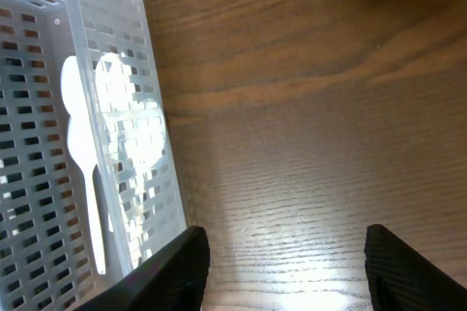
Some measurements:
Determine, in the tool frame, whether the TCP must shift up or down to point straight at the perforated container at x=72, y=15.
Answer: Up
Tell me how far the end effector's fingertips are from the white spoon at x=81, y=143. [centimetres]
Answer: 27.2 cm
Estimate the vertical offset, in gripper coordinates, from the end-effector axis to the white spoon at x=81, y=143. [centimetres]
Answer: Down 5.6 cm
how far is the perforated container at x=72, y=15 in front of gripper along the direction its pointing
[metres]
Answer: 0.138 m
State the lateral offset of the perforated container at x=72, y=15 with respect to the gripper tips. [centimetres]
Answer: Left 13.3 cm
